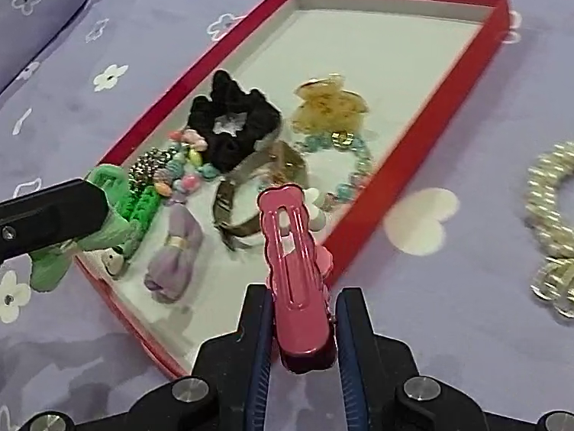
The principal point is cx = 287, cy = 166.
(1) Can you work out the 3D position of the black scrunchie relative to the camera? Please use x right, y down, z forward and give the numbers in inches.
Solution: (-1.9, -2.1, 12.7)
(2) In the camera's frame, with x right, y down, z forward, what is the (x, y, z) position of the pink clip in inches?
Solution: (0.0, 1.1, 5.1)
